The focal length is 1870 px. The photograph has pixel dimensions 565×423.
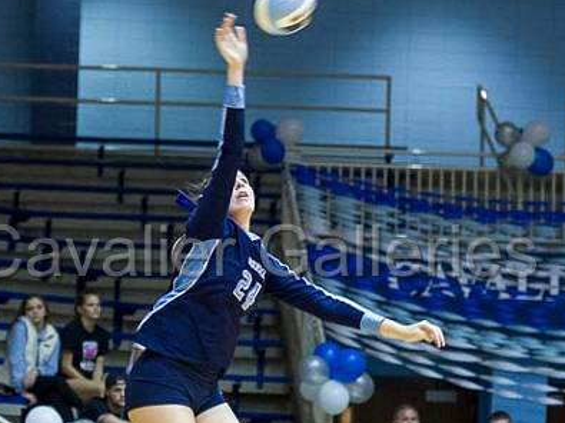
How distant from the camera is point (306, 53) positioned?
23276 mm

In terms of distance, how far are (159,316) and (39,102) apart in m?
15.2

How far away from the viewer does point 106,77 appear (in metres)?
23.0

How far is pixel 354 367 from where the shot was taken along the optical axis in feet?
47.5

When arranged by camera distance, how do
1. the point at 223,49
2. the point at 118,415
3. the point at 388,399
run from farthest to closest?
the point at 388,399, the point at 118,415, the point at 223,49

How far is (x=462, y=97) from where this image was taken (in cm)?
2335

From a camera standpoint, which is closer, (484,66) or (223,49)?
(223,49)

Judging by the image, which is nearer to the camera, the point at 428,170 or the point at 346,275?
the point at 346,275

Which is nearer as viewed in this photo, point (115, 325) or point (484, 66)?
point (115, 325)

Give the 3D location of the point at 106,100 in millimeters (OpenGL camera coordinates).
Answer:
(-2020, 1272, -21463)

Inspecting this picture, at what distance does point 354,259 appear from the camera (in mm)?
16333

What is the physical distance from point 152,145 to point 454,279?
683cm

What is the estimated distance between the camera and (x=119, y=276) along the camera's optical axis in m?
18.0

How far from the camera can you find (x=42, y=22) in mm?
22350

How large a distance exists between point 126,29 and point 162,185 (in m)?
3.44

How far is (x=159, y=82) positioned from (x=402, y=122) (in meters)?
3.15

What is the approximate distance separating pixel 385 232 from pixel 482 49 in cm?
678

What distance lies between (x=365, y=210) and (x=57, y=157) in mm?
5022

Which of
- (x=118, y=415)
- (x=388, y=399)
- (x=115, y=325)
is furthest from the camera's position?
(x=388, y=399)

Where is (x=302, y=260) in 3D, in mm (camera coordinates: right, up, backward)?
(171, -422, -15967)

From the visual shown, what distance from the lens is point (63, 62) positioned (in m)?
22.3

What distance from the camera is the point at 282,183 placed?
1912cm

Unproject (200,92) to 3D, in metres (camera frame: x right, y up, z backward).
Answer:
(-1.01, 1.47, -23.11)
